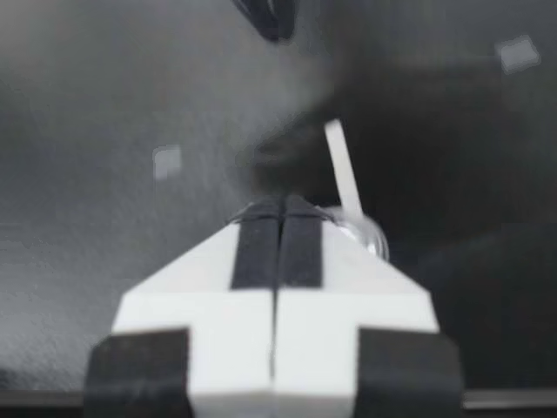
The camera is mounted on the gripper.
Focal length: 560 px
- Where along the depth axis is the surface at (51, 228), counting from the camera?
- 14.2 inches.
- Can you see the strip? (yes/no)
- Yes.
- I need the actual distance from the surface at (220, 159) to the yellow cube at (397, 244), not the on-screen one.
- The camera can't see the yellow cube from here.
